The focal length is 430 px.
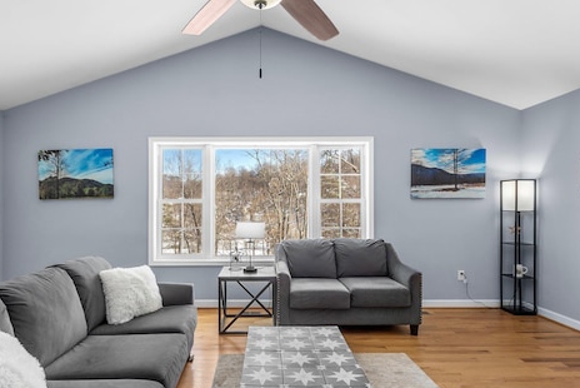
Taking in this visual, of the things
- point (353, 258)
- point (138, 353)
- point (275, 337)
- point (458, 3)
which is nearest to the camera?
point (138, 353)

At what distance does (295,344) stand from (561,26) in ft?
10.2

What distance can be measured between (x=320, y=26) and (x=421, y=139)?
2.80 metres

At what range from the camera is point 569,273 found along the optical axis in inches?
178

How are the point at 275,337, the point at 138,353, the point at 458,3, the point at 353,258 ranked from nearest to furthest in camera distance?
the point at 138,353
the point at 275,337
the point at 458,3
the point at 353,258

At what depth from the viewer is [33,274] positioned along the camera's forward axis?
2364 millimetres

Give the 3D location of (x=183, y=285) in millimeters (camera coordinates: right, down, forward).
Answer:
(-865, 743, 3422)

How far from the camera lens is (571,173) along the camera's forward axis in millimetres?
4514

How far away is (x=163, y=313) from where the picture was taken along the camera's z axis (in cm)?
308

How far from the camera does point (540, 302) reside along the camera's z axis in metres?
4.98

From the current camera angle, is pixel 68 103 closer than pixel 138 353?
No

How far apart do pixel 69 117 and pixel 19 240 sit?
5.12 feet

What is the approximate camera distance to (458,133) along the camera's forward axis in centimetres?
526

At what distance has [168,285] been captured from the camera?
340 centimetres

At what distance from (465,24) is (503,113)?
6.24 ft

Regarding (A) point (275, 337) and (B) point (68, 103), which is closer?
(A) point (275, 337)

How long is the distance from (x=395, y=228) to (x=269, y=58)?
250 centimetres

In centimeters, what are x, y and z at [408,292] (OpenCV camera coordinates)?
(110, 92, 409)

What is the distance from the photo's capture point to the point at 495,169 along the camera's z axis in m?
5.26

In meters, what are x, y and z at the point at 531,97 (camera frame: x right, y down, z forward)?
(2.62, -1.05, 4.91)

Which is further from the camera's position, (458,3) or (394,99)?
(394,99)

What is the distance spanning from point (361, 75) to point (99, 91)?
3.09m

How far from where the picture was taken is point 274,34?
5168 mm
